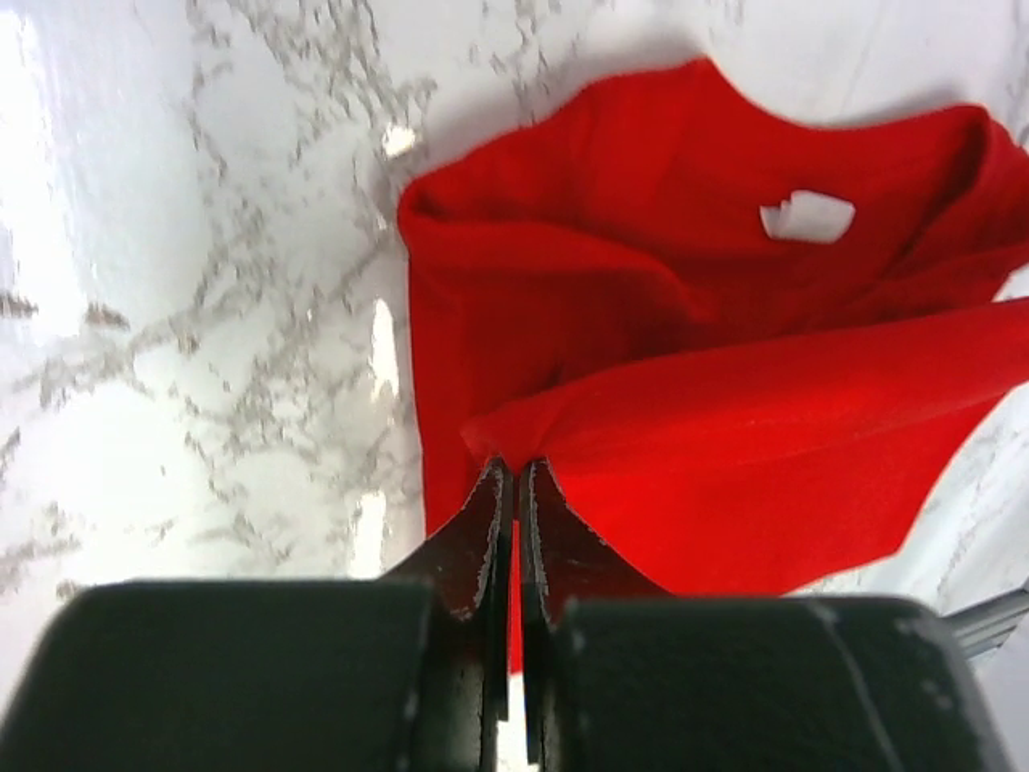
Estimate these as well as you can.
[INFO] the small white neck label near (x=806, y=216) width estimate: 0.016 m.
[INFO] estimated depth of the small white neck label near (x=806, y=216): 0.208 m.
